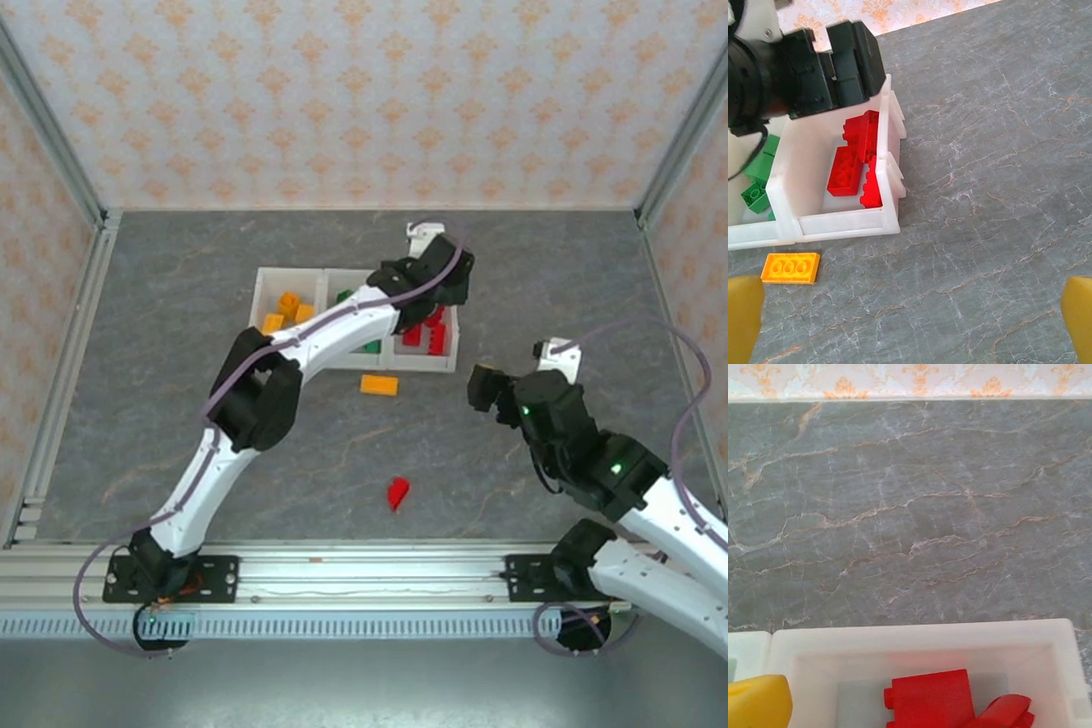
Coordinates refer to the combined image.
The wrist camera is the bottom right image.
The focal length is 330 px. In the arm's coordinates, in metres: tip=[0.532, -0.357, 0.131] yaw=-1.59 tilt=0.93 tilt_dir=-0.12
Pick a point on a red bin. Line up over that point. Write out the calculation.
Red bin: at (923, 634)
Spot straight below the gripper: (930, 710)
Gap right in the image ~ -0.006 m
Gap up in the image ~ 0.025 m
Image right, in the arm's axes = (cos(yaw), sin(yaw)) = (cos(-1.59), sin(-1.59)) = (-0.019, -1.000)
Image up, in the arm's axes = (-sin(yaw), cos(yaw)) = (1.000, -0.019)
Move = gap right * image right + gap up * image up = -0.006 * (-0.019, -1.000) + 0.025 * (1.000, -0.019) = (0.025, 0.006) m
Goal = tip + move = (0.532, -0.357) + (0.025, 0.006) = (0.557, -0.351) m
Length of the move = sqrt(0.025**2 + 0.006**2) = 0.026 m
Lined up before the move (within 0.02 m)? 0.026 >= 0.02, so no
